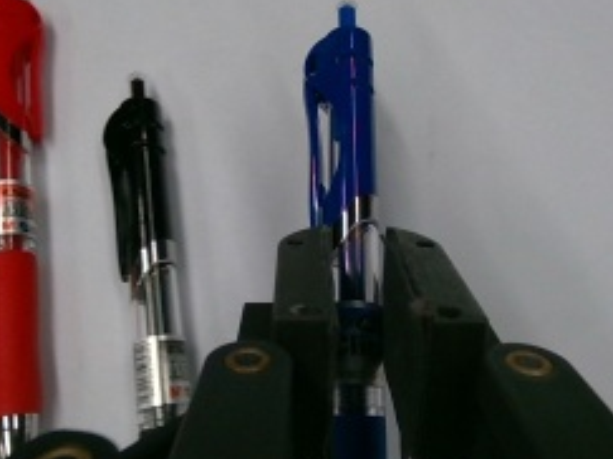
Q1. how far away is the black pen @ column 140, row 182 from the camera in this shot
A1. The camera is 0.140 m from the black pen @ column 140, row 182.

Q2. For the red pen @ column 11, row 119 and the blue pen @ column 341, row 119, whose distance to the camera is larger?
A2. The red pen, by depth.

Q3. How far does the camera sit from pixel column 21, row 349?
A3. 0.123 m from the camera.

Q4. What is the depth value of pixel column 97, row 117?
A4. Somewhere near 0.158 m.

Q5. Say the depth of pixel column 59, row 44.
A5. The depth is 0.168 m.

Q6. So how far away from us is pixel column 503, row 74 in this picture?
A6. 0.166 m, roughly.

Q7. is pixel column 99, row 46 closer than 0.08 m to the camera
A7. No

